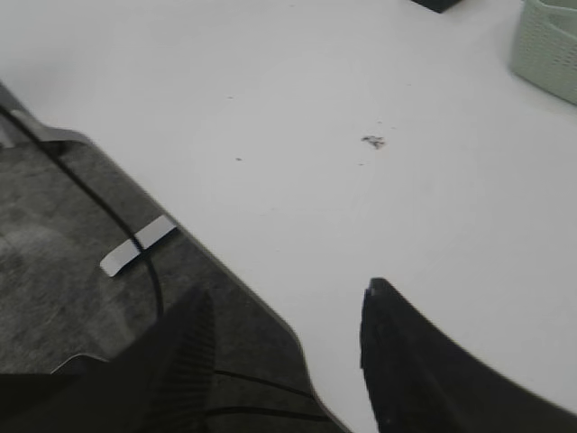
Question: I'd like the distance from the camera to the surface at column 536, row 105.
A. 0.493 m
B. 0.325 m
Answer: A. 0.493 m

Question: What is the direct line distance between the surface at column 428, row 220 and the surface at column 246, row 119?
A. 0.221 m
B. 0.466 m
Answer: A. 0.221 m

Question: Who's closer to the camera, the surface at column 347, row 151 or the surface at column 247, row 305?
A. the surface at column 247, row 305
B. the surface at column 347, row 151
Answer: B. the surface at column 347, row 151

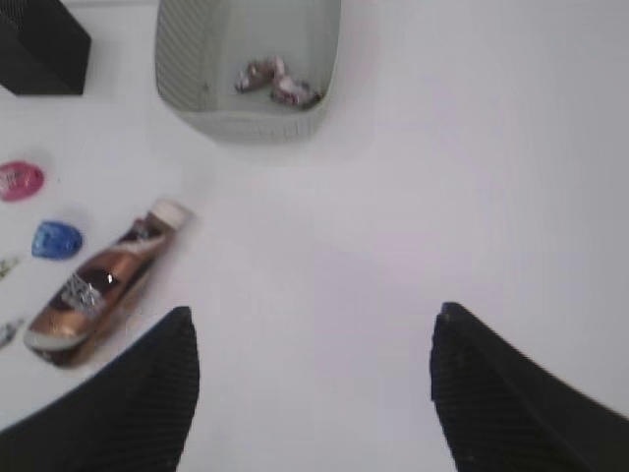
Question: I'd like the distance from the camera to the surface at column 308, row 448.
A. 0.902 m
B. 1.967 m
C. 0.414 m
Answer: C. 0.414 m

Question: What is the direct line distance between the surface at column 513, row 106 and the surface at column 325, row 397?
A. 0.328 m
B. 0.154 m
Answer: A. 0.328 m

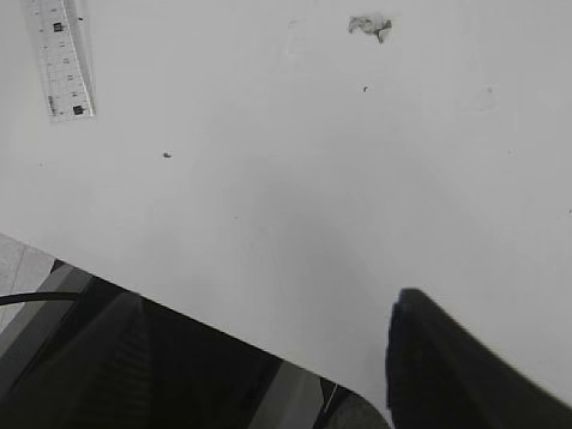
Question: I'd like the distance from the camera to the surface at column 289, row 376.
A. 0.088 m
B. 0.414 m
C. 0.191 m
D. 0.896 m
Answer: D. 0.896 m

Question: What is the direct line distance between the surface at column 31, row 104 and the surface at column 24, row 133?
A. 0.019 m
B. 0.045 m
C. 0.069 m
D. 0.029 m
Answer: A. 0.019 m

